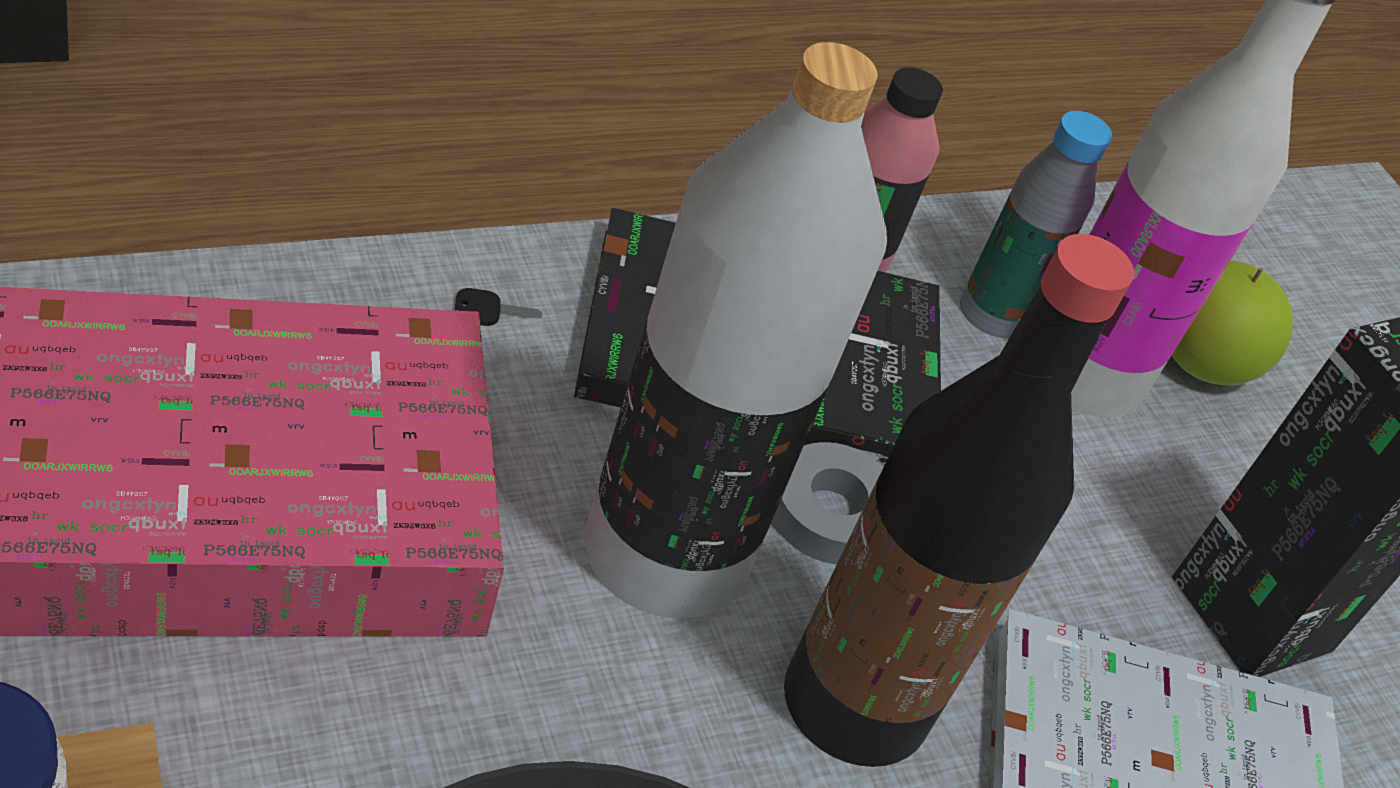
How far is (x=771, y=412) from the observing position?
75.1 centimetres

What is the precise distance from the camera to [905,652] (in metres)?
0.759

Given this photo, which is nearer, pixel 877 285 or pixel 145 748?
pixel 145 748

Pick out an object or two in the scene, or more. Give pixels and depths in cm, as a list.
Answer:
- bottle [953,525]: 69.9 cm

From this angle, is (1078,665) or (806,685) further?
(1078,665)

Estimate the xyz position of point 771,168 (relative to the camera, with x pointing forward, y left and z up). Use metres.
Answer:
(0.683, -0.028, 0.090)

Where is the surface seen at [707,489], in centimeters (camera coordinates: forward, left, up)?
(78.7, -0.3, -4.4)

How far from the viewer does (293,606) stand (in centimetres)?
78.4

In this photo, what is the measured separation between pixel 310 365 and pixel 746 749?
0.923 ft

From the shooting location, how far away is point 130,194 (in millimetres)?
1913

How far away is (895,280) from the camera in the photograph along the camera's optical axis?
1.044 m

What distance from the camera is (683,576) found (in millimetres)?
835

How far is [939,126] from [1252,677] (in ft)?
5.086

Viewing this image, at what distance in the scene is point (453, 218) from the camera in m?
2.008

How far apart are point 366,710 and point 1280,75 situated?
551mm

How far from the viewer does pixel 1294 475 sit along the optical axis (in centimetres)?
86.3

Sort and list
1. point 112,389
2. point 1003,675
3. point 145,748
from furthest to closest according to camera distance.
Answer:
point 1003,675 → point 112,389 → point 145,748

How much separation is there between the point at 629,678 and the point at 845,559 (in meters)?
0.131
